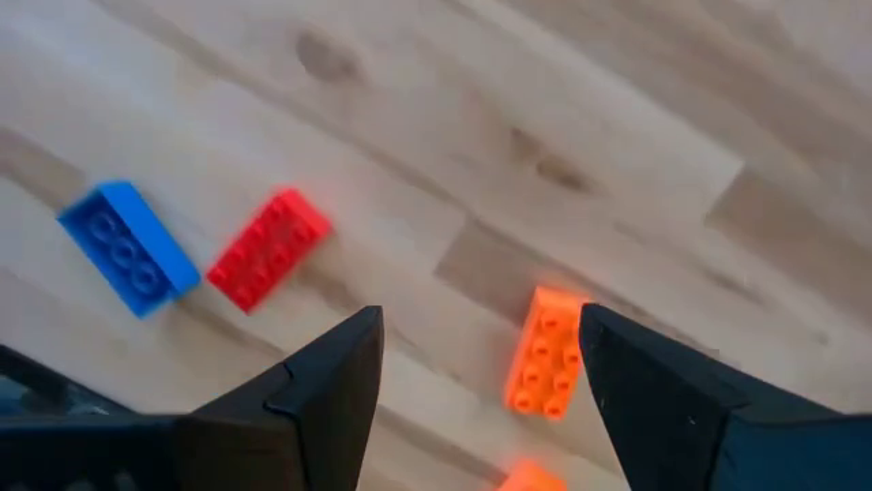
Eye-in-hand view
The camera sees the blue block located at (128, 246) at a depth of 227 millimeters.
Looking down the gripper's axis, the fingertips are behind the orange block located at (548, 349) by 96 millimeters.
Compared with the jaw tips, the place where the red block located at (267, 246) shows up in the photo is higher.
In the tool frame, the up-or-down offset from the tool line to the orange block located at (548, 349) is 72 millimeters down.
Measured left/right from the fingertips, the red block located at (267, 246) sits 100 millimeters to the left.
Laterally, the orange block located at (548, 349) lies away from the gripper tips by 42 millimeters to the right.
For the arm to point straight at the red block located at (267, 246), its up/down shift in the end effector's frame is 22 millimeters down.
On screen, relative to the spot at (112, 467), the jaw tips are higher.
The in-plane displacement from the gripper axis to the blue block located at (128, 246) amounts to 175 millimeters to the left and 24 millimeters down.
